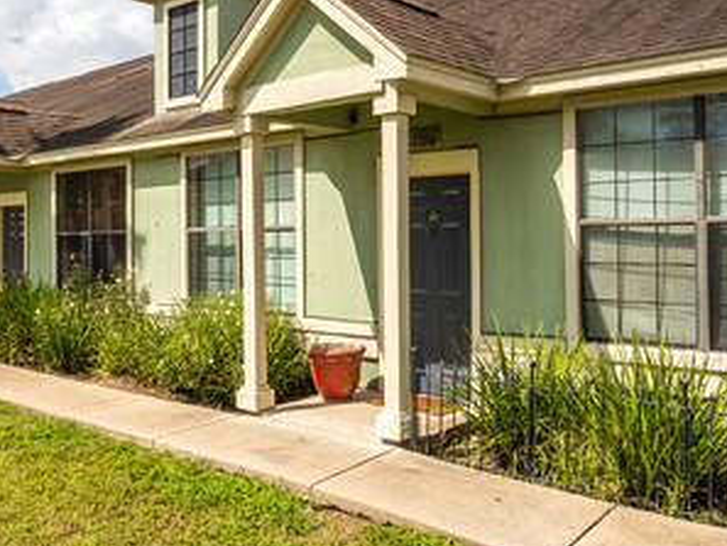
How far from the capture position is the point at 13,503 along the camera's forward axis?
5240 millimetres

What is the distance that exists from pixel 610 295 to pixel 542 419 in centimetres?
159

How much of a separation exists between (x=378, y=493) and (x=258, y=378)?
2702 mm

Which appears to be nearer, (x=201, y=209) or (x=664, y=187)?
(x=664, y=187)

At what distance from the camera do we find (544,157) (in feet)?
23.3

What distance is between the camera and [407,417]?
6559 mm

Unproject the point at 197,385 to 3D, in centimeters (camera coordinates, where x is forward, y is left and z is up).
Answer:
(833, 190, -126)

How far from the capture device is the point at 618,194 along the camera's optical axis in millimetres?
6743

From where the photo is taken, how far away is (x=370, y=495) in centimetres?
529

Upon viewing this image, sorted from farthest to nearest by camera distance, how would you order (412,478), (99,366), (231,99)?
(99,366), (231,99), (412,478)

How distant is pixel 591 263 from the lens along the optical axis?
273 inches

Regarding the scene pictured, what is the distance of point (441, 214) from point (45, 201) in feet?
26.8

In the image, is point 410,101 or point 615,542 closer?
point 615,542

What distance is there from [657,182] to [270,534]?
14.3 ft

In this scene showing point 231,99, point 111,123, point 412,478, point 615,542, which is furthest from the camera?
point 111,123

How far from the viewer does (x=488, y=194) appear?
297 inches

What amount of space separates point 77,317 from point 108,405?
2771 mm

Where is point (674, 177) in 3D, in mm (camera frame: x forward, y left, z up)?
(6474, -2652, 836)

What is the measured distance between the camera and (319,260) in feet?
29.8

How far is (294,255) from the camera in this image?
30.7 feet

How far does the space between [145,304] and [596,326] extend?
6.93 m

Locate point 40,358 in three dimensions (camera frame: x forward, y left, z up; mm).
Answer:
(10544, 4712, -1229)
